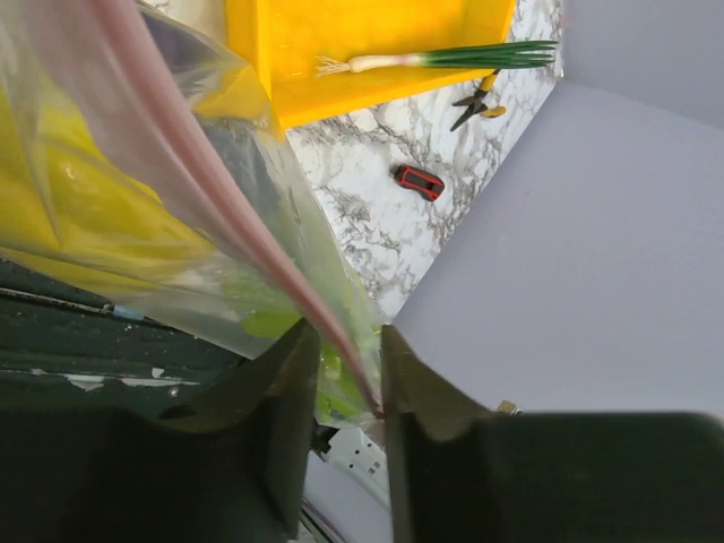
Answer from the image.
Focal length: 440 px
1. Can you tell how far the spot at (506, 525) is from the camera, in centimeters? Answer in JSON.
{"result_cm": 2.9}
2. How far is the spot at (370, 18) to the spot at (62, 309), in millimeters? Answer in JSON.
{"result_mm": 400}
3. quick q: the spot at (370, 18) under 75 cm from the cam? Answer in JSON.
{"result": true}
